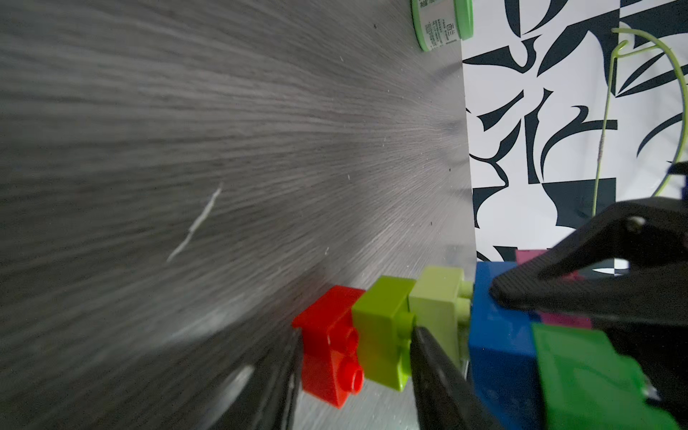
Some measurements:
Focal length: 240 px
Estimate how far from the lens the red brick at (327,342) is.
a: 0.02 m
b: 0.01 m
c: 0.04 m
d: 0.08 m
d
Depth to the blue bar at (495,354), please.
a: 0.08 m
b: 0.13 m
a
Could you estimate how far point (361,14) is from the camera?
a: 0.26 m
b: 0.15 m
b
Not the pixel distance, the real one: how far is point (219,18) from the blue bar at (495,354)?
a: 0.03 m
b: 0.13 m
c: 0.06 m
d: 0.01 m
b
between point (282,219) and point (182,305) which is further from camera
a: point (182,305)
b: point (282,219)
b
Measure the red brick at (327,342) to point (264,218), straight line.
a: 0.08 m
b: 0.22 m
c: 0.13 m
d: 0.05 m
d
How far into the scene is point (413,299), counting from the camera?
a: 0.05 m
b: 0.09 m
b
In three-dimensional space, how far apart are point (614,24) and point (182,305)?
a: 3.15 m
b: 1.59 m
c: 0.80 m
c
